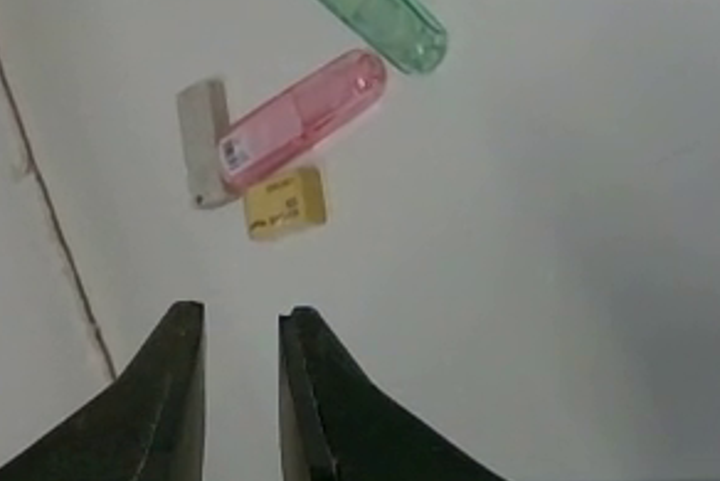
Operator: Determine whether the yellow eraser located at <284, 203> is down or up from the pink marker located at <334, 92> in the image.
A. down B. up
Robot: A
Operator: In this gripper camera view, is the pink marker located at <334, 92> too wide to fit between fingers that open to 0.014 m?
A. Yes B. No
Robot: A
